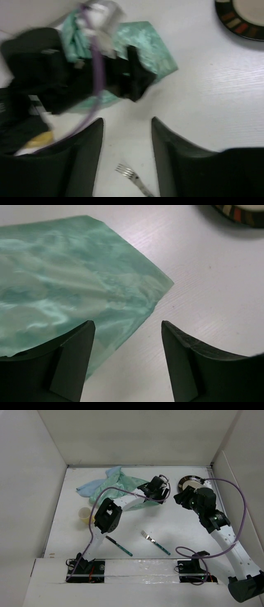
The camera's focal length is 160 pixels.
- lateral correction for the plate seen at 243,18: right
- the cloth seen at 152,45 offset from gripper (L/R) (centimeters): right 5.7
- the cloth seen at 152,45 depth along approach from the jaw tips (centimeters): 28.4
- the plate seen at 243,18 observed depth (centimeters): 30.9
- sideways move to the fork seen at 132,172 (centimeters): right 0.4
